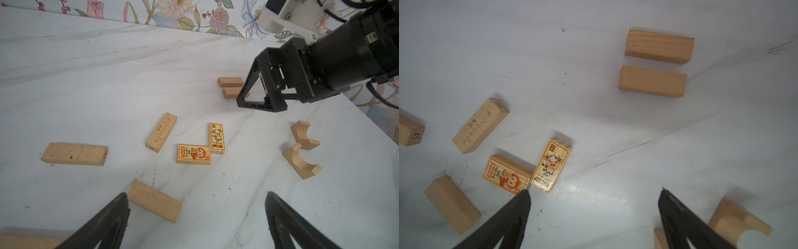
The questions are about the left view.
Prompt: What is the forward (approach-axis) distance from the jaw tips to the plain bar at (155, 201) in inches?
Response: About 2.7 inches

